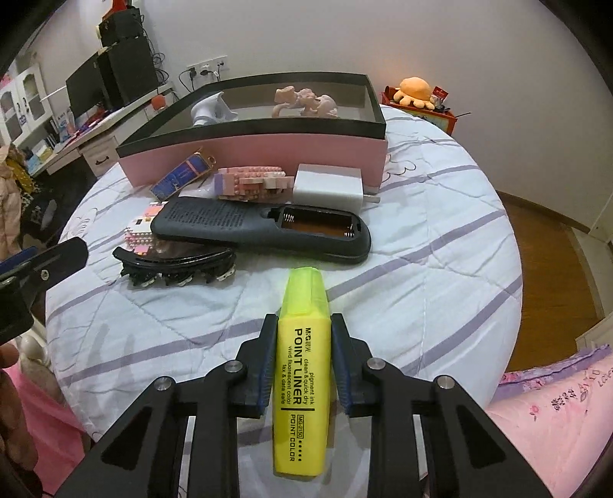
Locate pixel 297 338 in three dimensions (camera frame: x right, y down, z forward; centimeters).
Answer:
(-0.2, 3.2, 9.8)

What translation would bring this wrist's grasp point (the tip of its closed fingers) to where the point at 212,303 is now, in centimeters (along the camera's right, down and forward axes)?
(-5.4, -1.2, 0.3)

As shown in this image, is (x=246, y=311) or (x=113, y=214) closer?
(x=246, y=311)

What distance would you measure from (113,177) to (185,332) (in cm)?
29.8

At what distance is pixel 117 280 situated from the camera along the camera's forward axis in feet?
0.477

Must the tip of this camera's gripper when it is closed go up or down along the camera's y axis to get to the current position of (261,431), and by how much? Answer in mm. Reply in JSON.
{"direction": "down", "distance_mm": 42}

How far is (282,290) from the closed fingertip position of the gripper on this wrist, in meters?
0.024

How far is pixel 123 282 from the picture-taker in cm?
14.4

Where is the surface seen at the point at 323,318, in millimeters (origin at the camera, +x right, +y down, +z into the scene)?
(9, 25, 102)

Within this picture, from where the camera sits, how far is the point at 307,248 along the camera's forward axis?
0.136m

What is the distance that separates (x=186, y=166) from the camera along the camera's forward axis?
0.170 meters

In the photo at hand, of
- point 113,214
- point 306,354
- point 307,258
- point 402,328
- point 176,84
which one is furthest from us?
point 176,84

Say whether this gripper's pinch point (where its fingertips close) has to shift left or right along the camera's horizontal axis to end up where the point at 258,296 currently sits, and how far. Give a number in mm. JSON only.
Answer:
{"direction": "left", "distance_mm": 26}

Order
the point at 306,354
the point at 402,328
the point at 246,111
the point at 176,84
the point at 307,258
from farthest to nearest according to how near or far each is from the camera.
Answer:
the point at 176,84 > the point at 246,111 > the point at 307,258 > the point at 402,328 > the point at 306,354

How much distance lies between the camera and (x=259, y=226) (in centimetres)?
14.0

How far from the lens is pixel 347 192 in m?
0.155

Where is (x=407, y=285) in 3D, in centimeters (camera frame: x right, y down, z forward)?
(6.3, 1.4, 13.0)

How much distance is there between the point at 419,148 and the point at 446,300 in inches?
7.44

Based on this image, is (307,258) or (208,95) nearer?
(307,258)

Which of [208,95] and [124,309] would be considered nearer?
[124,309]

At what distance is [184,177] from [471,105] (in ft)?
4.541

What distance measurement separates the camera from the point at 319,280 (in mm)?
122

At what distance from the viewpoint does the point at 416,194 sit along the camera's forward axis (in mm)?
176

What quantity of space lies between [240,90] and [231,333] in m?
0.387

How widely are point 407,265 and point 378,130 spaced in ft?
0.326

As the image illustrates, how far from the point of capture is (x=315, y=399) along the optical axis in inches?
3.31
